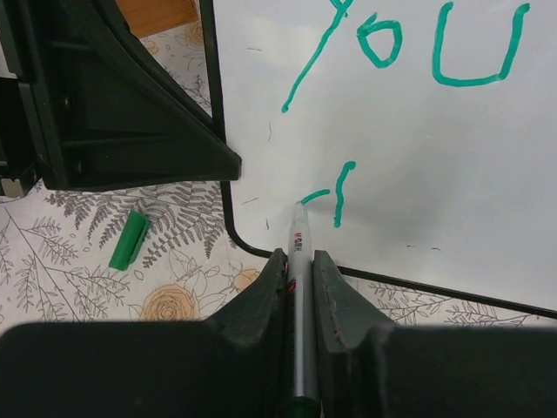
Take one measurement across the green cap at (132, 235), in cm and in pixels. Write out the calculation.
True size ≈ 4.0 cm
Endpoints: (118, 269), (141, 215)
Size in pixels = √((141 − 118)² + (269 − 215)²) = 59 px
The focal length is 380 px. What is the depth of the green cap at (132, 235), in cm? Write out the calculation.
Depth = focal length × true size / size in pixels = 380 × 4.0 / 59 = 25.8 cm
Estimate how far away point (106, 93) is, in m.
0.157
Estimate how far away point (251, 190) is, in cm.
20.8
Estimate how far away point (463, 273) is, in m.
0.204
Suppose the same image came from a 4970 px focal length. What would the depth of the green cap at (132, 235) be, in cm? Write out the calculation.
Depth = focal length × true size / size in pixels = 4970 × 4.0 / 59 = 336.9 cm
